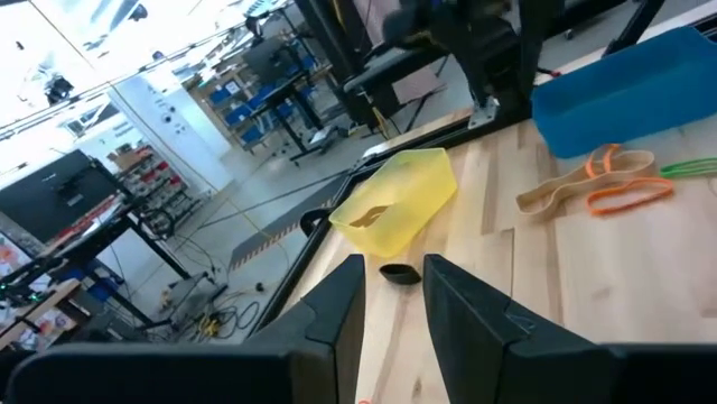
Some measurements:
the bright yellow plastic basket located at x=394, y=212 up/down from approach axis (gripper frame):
down by 0.13 m
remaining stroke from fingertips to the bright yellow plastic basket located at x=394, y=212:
0.38 m
